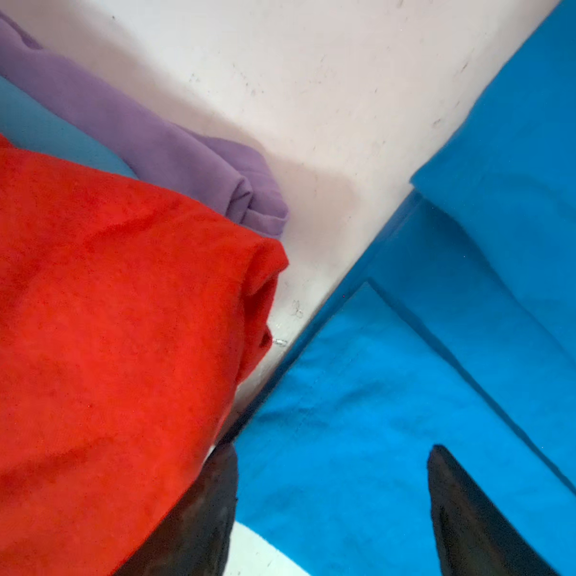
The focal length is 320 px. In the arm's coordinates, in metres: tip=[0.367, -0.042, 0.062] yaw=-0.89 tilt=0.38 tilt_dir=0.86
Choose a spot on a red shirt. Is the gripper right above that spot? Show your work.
Red shirt: at (42, 325)
Where the gripper would land: (336, 393)
Gap right in the image ≈ -0.081 m
Gap up in the image ≈ 0.040 m
Image right, in the arm's axes = (cos(yaw), sin(yaw)) = (cos(-0.89), sin(-0.89)) = (0.629, -0.777)
Image up, in the arm's axes = (-sin(yaw), cos(yaw)) = (0.777, 0.629)
Move = gap right · image right + gap up · image up = -0.081 · (0.629, -0.777) + 0.040 · (0.777, 0.629) = (-0.020, 0.088) m
Target = tip + move = (0.367, -0.042) + (-0.020, 0.088) = (0.347, 0.046) m
Length of the move = √((-0.020)² + 0.088²) = 0.090 m
Lined up (within 0.02 m)? 0.090 ≥ 0.02, so no
